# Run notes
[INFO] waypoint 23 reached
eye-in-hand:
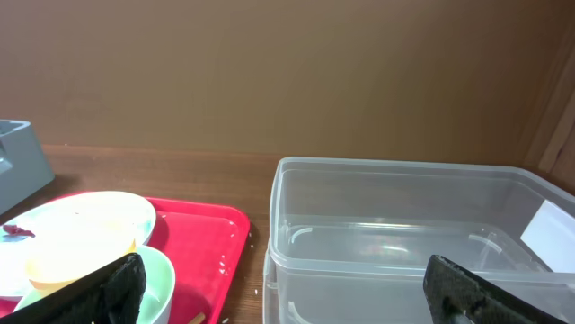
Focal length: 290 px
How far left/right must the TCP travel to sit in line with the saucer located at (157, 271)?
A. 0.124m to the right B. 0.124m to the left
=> B
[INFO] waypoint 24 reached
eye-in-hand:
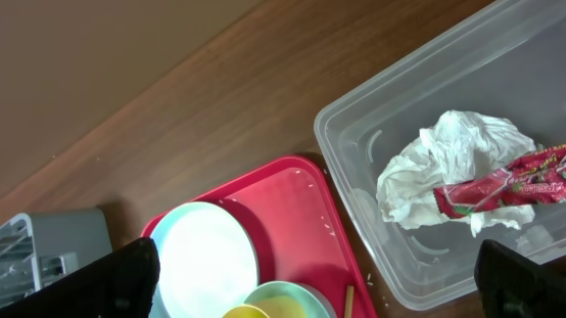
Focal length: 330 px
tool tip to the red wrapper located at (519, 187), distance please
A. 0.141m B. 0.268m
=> B
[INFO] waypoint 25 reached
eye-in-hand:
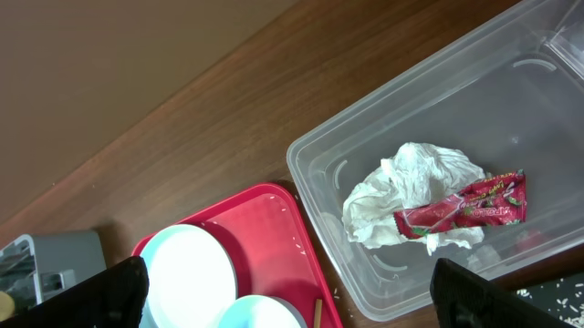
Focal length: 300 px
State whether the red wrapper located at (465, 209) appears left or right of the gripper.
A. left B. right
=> B
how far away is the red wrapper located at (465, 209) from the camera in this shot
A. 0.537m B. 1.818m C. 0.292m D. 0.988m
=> C
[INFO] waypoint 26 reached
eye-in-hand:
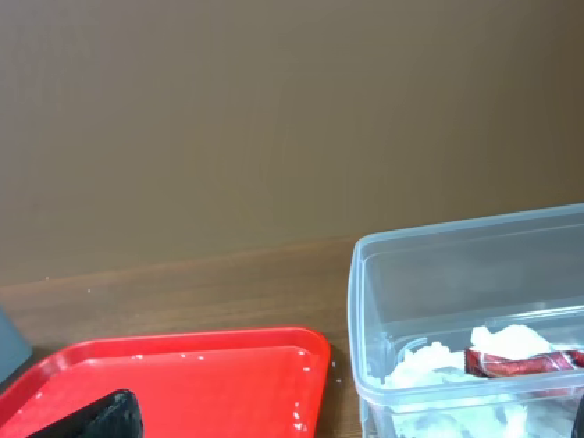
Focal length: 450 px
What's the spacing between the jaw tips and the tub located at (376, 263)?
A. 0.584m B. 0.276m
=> B
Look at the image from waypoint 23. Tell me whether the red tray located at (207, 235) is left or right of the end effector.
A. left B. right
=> A
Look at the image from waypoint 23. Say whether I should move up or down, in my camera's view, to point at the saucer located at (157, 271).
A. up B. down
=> B
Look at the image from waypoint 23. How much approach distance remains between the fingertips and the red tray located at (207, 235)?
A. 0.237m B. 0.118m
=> A
